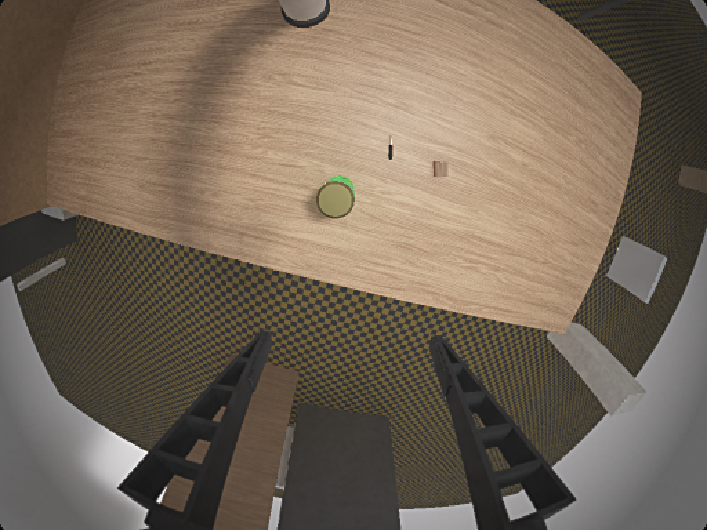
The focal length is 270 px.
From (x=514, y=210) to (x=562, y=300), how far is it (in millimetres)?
319

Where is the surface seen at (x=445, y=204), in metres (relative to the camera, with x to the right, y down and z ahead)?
(0.176, -0.115, 0.495)

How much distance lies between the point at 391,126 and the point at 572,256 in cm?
54.1

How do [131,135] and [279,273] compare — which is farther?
[279,273]

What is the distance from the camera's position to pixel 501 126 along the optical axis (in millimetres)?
432

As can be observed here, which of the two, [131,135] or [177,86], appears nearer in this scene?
[177,86]

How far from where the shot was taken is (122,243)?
1.444 metres

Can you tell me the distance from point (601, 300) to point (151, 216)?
2838 mm

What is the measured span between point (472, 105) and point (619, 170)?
47.6cm

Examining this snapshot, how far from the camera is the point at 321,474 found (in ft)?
4.613

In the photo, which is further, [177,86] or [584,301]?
[584,301]

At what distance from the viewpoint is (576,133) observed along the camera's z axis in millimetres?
421

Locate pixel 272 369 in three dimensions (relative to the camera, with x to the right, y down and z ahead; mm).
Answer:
(-562, 725, 1749)

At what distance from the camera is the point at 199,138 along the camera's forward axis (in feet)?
1.443

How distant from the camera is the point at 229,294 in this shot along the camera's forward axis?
1582 mm

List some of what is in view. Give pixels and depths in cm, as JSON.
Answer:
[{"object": "block", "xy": [441, 169], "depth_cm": 45.4}, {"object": "can", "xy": [336, 198], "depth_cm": 36.0}]

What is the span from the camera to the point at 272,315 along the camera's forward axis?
1635 millimetres

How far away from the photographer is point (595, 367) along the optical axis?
117.7cm
